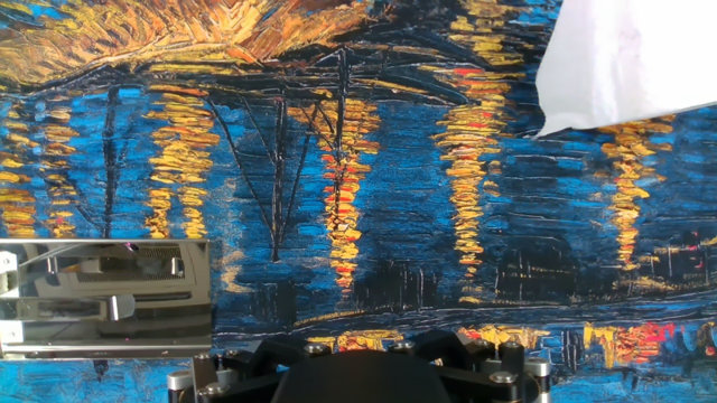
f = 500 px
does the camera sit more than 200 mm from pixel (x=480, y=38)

yes

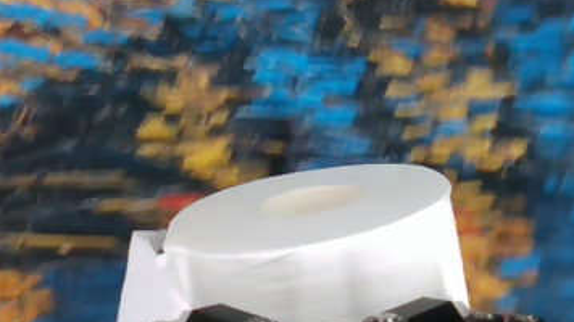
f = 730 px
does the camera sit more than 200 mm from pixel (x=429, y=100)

yes

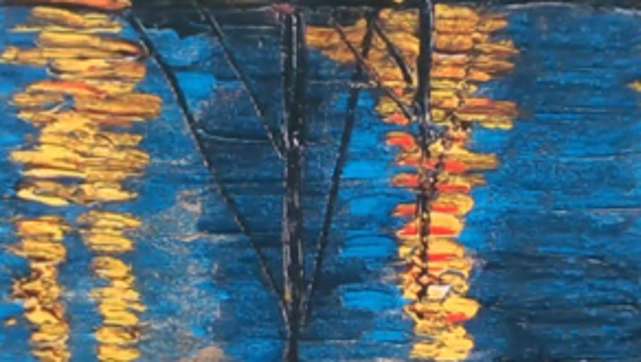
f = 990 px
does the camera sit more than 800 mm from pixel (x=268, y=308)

no

